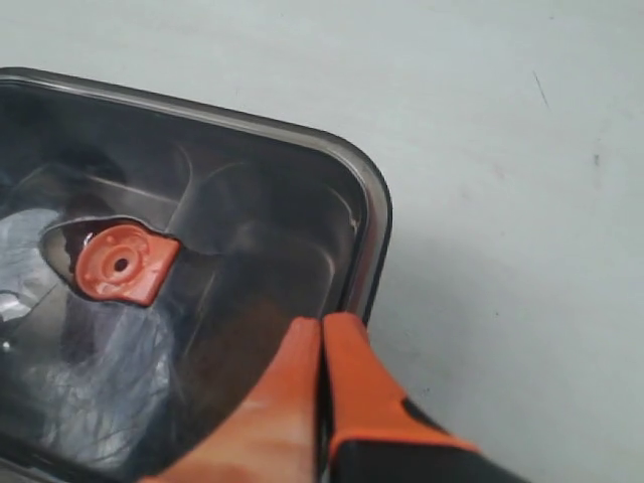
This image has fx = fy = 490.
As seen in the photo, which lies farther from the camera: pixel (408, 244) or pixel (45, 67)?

pixel (45, 67)

